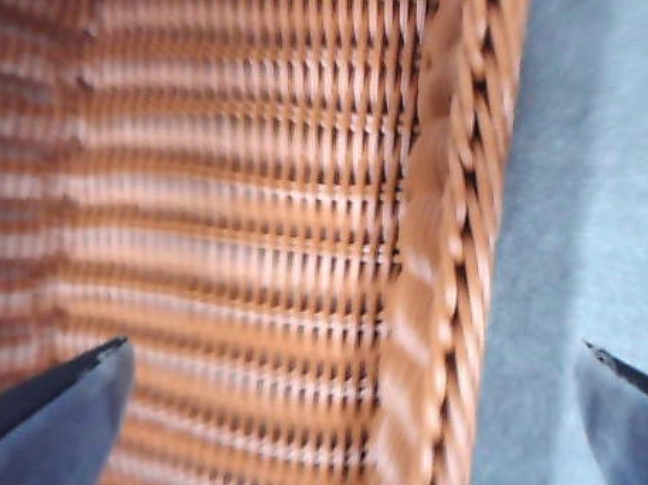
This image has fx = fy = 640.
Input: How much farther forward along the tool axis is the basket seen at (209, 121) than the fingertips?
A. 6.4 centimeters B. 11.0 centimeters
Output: B. 11.0 centimeters
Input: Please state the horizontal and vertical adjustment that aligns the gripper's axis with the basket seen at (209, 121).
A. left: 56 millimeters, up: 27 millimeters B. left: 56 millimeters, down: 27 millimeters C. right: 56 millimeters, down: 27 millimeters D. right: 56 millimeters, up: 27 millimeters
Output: A. left: 56 millimeters, up: 27 millimeters
